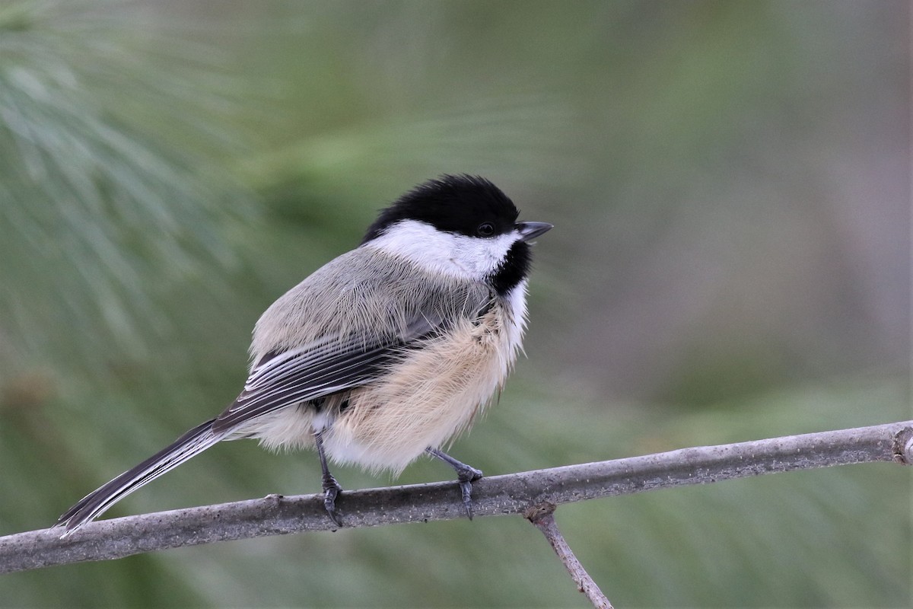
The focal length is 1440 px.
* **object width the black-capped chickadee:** 5 cm.
